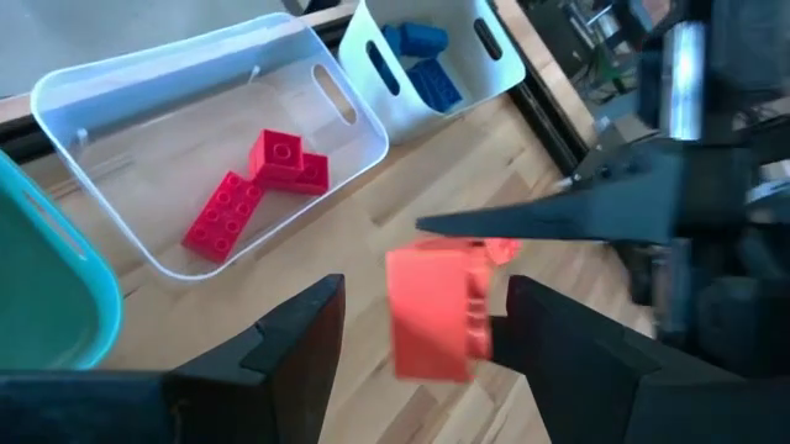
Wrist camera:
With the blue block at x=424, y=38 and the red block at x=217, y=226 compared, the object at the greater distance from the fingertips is the blue block.
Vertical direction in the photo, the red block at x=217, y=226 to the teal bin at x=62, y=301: down.
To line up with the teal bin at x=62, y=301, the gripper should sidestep left.
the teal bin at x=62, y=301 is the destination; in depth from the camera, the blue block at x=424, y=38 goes closer
